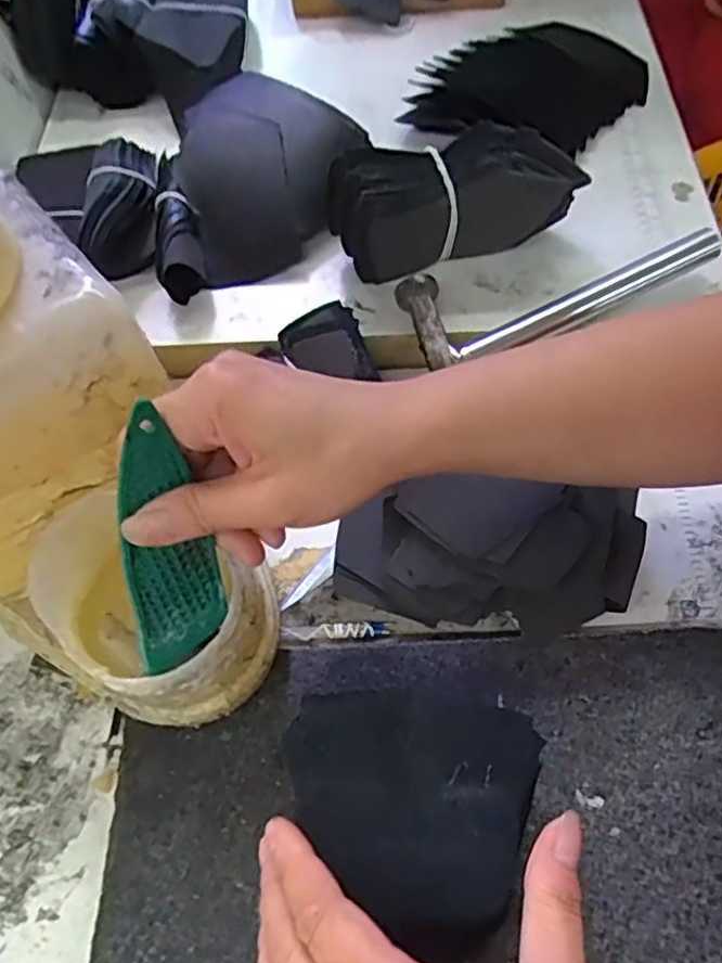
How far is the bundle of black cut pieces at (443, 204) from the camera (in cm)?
45.9
